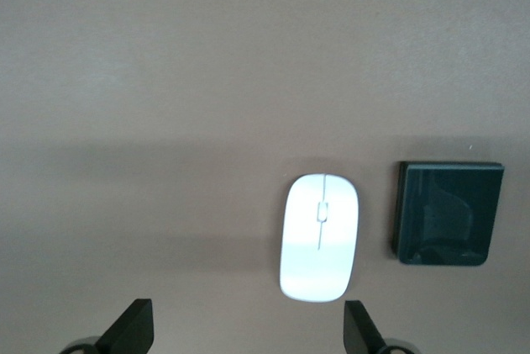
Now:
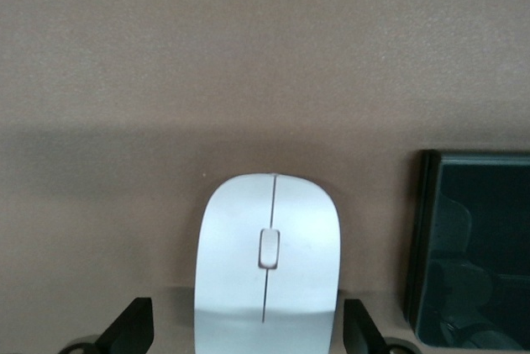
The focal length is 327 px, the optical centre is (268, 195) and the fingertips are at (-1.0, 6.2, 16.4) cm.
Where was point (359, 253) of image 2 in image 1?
[367, 216]
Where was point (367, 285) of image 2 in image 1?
[372, 233]
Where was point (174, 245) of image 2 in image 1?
[267, 213]
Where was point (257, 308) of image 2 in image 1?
[315, 242]
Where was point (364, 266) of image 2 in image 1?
[370, 223]
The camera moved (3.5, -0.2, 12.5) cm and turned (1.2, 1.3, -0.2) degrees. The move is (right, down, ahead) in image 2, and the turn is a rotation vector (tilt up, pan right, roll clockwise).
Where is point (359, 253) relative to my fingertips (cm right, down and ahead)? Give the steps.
In image 1: (367, 216)
Lens distortion: small
Without the rotation = (367, 216) rotated by (-1.2, -1.3, 0.2) degrees = (359, 223)
Parallax in y = 223 − 253 = -30 px
Pixels from centre = 223 − 195 = 28 px
Depth = (focal length × move down − pixels from centre × move ahead) ÷ parallax = (327 × (-0.2) − 28 × 12.5) ÷ (-30) = (-65.4 − 350) ÷ (-30) = -415.4 ÷ (-30) = 13.8 cm
Right of the camera = (x − centre x) × depth ÷ focal length = (359 − 268) × 13.8 ÷ 327 = 3.8 cm
Down from the camera = (y − centre y) × depth ÷ focal length = (253 − 195) × 13.8 ÷ 327 = 2.4 cm
Offset = (right, down, depth) − fingertips = (3.8, 2.4, 13.8) − (-1.0, 6.2, 16.4) = (4.8, -3.8, -2.6) cm
Would closing now pinch that exact spot? no
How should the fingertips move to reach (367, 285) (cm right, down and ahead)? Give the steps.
In image 1: (372, 233)
Lens distortion: small
Without the rotation = (372, 233) rotated by (-1.2, -1.3, 0.2) degrees = (364, 240)
Parallax in y = 240 − 285 = -45 px
Pixels from centre = 240 − 195 = 45 px
Depth = (focal length × move down − pixels from centre × move ahead) ÷ parallax = (327 × (-0.2) − 45 × 12.5) ÷ (-45) = (-65.4 − 562.5) ÷ (-45) = -627.9 ÷ (-45) = 14.0 cm
Right of the camera = (x − centre x) × depth ÷ focal length = (367 − 268) × 14.0 ÷ 327 = 4.2 cm
Down from the camera = (y − centre y) × depth ÷ focal length = (285 − 195) × 14.0 ÷ 327 = 3.9 cm
Offset = (right, down, depth) − fingertips = (4.2, 3.9, 14.0) − (-1.0, 6.2, 16.4) = (5.2, -2.3, -2.4) cm
Would closing now pinch that exact spot? no
